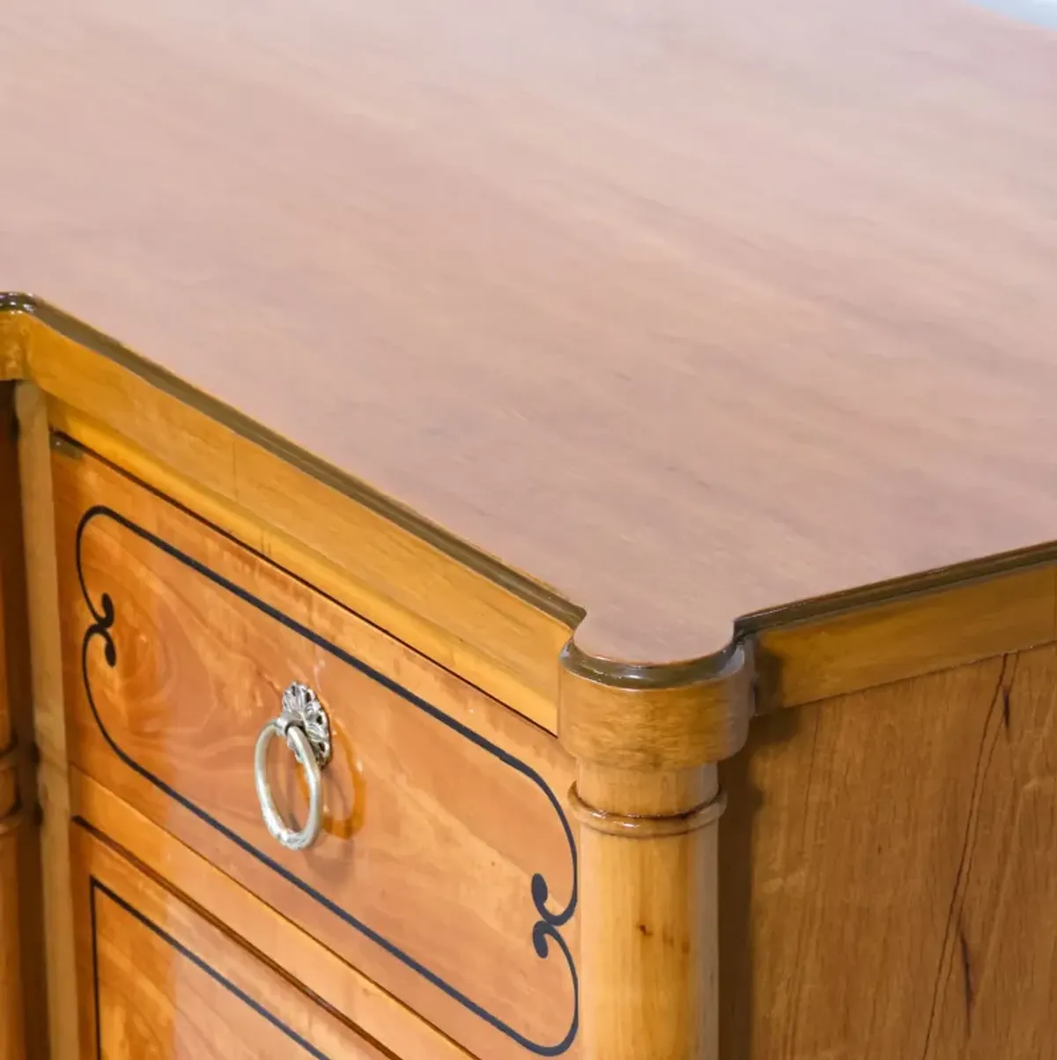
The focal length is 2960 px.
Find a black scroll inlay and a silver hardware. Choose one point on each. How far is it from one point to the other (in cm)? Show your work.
Black scroll inlay: at (508, 759), depth ≈ 117.6 cm
Silver hardware: at (306, 752), depth ≈ 126.3 cm
Gap in the image plane ≈ 8.7 cm
Depth gap = 126.3 − 117.6 = 8.7 cm
Total distance = √(gap in the image plane² + depth gap²) = √(8.7² + 8.7²) = 12.3 cm
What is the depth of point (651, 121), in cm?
161.5
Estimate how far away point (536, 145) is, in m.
1.565
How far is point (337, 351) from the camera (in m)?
1.273
